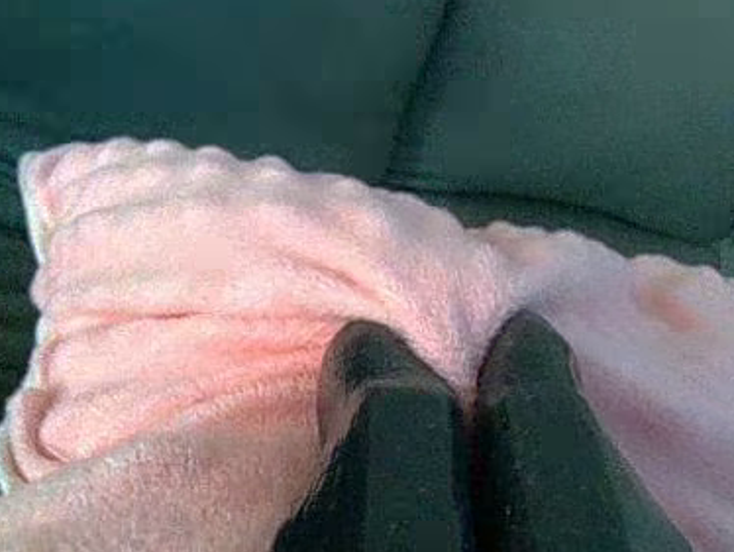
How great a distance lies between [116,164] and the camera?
0.186 metres

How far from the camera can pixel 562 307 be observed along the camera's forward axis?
4.64 inches

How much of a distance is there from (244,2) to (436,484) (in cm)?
61.0

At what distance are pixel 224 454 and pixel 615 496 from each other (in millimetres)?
51

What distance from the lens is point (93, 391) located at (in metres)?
0.136

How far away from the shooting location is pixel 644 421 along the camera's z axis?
0.360ft

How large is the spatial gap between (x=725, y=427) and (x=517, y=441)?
61 millimetres

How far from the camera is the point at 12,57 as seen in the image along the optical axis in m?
0.571

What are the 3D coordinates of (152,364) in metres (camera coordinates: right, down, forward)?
(-0.034, 0.014, 0.129)

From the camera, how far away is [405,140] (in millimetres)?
808

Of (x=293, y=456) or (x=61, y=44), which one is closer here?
(x=293, y=456)

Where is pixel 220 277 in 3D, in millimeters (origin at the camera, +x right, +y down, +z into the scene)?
(-23, 1, 128)

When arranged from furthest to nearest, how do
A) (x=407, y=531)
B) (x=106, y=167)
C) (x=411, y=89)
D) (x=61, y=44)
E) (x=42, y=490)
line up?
(x=411, y=89), (x=61, y=44), (x=106, y=167), (x=42, y=490), (x=407, y=531)

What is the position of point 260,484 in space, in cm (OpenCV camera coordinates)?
(-1.2, 2.5, 9.3)

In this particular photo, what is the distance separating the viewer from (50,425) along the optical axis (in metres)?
0.142

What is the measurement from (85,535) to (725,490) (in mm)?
84

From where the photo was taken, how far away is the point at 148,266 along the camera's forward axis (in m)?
0.141

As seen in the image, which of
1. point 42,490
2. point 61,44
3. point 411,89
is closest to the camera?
point 42,490

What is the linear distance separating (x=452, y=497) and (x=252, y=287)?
6.6 cm

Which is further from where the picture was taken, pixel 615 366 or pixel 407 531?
pixel 615 366

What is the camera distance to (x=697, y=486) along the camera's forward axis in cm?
10.8

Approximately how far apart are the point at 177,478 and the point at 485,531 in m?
0.041
